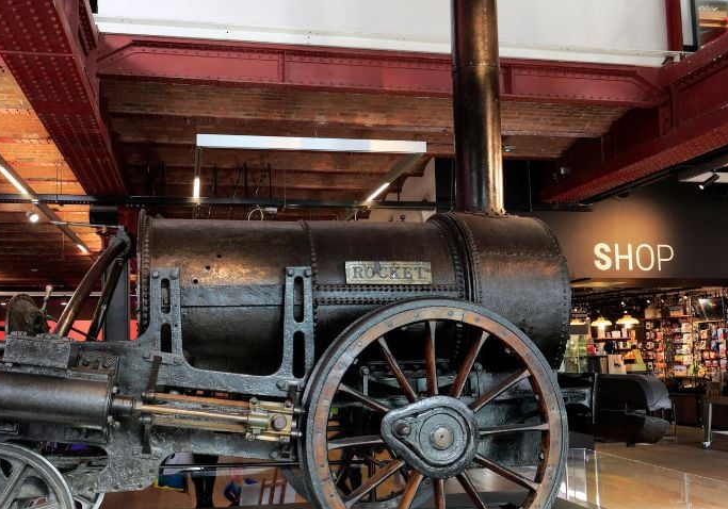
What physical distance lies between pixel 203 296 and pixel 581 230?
8.16 m

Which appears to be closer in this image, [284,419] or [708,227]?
[284,419]

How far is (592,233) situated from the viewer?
1073cm

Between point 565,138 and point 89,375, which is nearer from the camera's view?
point 89,375

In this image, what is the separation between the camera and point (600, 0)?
330 inches

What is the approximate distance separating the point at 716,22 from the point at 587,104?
154cm

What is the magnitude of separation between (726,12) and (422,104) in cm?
325

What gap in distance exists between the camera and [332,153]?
996cm

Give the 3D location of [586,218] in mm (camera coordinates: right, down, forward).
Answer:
(3101, -499, 10762)

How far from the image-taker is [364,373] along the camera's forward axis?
3767mm

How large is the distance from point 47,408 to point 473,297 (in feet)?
6.59

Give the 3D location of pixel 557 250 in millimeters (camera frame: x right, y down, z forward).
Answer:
(981, -19, 3902)

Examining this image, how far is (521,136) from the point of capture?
9542mm

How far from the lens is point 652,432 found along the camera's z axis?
153 inches

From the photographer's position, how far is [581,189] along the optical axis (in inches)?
390

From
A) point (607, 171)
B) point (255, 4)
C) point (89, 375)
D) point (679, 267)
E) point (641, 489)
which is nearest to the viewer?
point (89, 375)

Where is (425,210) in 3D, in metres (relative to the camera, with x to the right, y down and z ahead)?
(0.84, -0.60, 10.37)

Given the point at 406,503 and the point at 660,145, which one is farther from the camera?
the point at 660,145

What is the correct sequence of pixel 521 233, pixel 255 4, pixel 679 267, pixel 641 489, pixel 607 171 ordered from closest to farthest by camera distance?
pixel 521 233
pixel 641 489
pixel 255 4
pixel 607 171
pixel 679 267

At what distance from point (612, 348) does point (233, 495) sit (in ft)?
38.5

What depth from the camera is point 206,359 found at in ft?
12.1

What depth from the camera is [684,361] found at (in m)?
14.7

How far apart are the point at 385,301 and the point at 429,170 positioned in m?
7.20
